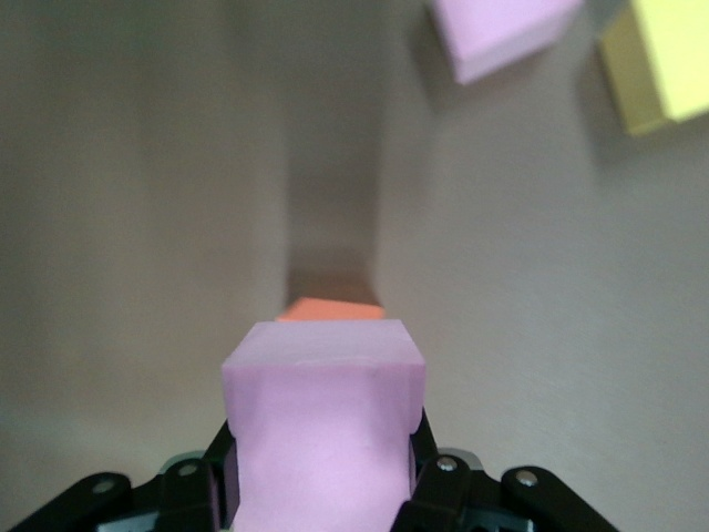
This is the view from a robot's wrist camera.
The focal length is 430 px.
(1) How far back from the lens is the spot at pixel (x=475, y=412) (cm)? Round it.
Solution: 32 centimeters
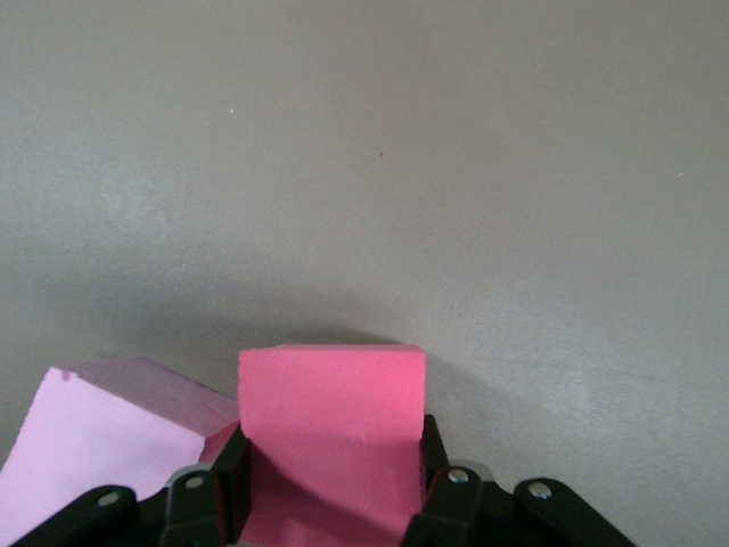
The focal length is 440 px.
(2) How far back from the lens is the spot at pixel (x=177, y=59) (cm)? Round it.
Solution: 23 centimeters
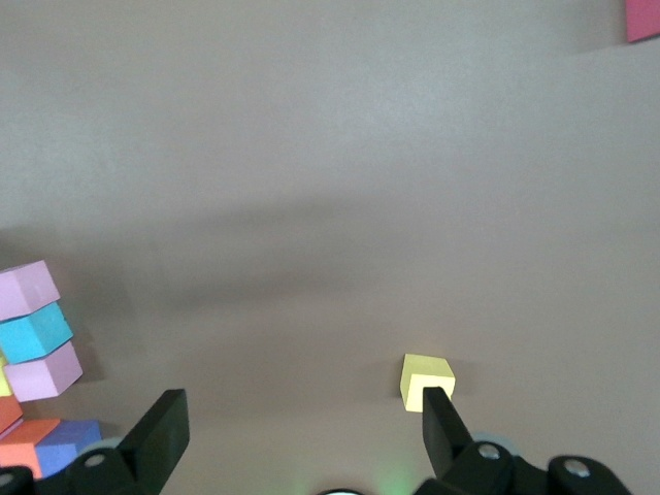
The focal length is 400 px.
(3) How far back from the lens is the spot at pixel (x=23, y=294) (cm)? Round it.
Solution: 54 centimeters
